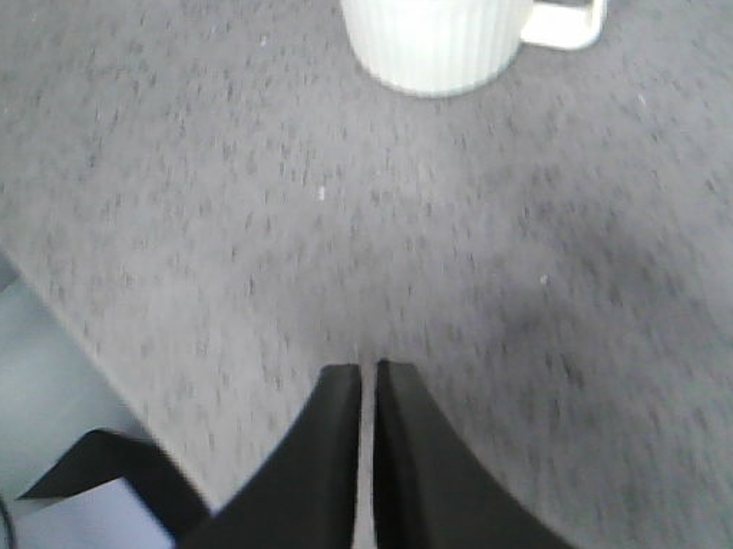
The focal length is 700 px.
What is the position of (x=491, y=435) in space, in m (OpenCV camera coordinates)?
(0.043, 0.055, 0.246)

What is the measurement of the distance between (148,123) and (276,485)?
0.25 m

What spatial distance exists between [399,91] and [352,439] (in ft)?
0.75

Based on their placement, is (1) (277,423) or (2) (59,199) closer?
(1) (277,423)

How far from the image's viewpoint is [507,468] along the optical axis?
242mm

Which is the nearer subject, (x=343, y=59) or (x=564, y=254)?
(x=564, y=254)

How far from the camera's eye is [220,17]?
31.6 cm

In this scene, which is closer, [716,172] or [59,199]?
[716,172]

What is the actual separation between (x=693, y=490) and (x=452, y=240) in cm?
11.7

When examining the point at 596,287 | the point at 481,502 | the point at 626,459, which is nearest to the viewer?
the point at 481,502

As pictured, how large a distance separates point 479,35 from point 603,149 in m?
0.07

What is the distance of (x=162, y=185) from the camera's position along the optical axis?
292mm

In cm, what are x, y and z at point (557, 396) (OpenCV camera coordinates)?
(6.6, 4.2, 24.9)

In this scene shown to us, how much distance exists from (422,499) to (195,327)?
208 mm

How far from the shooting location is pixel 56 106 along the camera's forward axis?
310mm

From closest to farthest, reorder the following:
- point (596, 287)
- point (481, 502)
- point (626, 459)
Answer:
1. point (481, 502)
2. point (626, 459)
3. point (596, 287)

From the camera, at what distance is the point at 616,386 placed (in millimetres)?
248

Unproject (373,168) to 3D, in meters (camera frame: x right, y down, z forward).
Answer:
(0.003, -0.043, 0.286)

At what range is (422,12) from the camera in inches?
9.64

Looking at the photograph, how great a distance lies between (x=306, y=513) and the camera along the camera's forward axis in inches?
2.86

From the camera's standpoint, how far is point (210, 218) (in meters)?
0.28

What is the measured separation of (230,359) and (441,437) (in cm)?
18.7

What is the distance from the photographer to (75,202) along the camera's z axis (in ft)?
0.96
